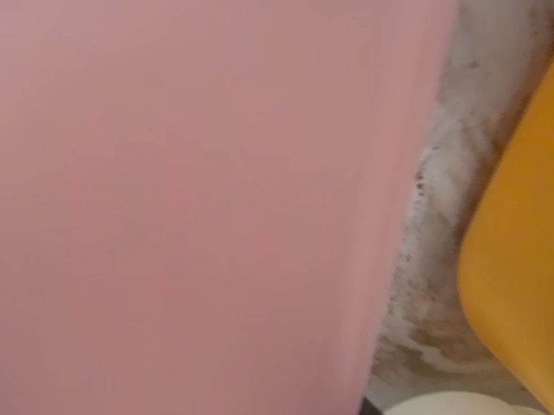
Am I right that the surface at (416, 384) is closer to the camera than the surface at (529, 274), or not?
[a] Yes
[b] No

[b] No

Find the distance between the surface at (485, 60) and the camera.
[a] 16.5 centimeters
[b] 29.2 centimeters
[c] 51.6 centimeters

[a] 16.5 centimeters

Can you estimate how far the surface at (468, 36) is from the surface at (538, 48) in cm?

2.4 centimeters

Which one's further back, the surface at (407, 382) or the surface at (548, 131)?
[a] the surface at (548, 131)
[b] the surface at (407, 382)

[b] the surface at (407, 382)

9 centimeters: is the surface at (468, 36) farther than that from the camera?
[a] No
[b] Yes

[b] Yes

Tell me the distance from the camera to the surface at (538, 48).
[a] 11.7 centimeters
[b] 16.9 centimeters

[b] 16.9 centimeters

